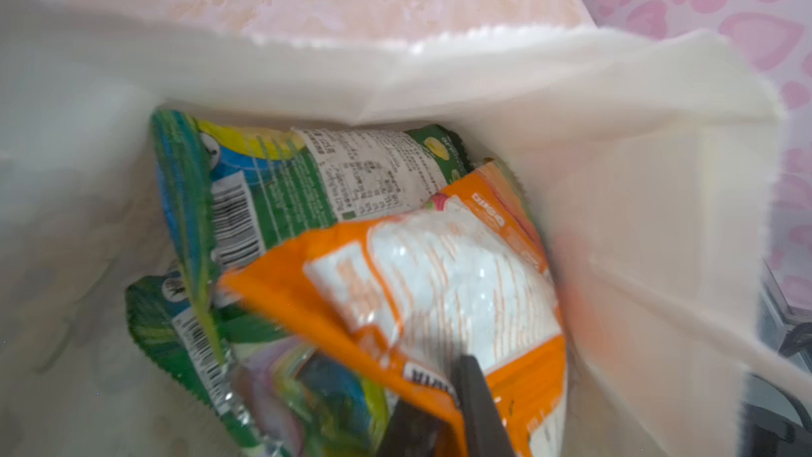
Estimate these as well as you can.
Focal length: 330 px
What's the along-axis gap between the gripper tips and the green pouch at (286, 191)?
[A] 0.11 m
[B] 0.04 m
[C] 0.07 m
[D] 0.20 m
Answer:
[B] 0.04 m
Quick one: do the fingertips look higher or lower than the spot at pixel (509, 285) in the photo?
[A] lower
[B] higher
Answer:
[A] lower
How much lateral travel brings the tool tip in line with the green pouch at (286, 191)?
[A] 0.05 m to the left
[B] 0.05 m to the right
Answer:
[A] 0.05 m to the left
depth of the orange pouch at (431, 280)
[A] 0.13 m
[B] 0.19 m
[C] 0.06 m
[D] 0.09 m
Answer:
[D] 0.09 m
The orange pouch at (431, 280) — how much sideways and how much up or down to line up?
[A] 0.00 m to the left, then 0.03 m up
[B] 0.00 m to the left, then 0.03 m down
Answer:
[A] 0.00 m to the left, then 0.03 m up
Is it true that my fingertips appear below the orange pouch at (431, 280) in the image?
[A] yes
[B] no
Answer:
[A] yes
